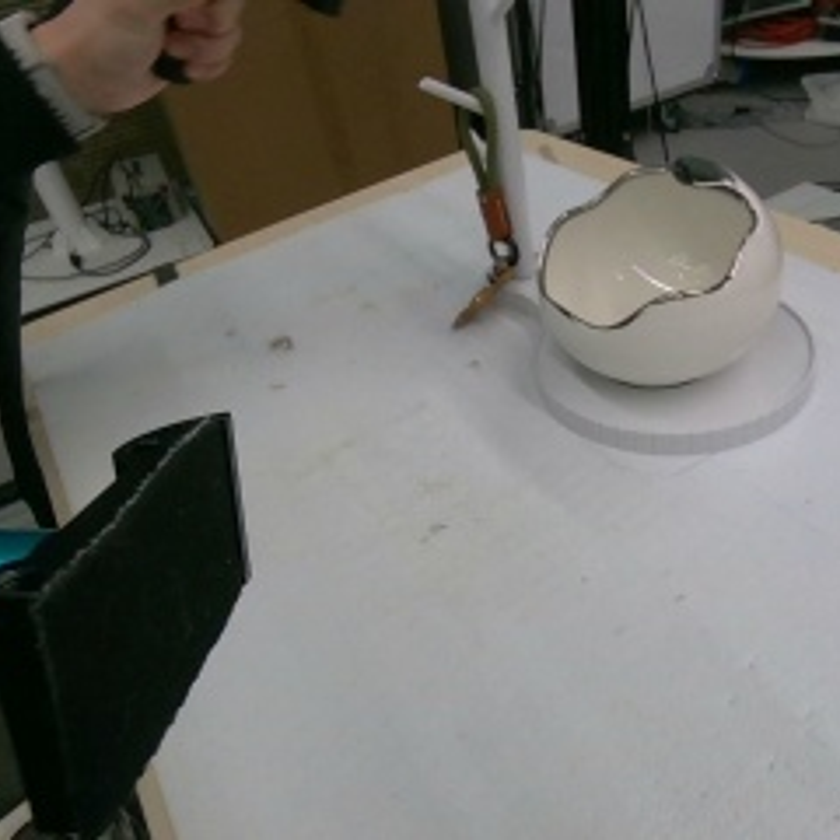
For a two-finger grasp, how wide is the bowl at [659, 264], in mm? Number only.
131
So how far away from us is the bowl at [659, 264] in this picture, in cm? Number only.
45.9
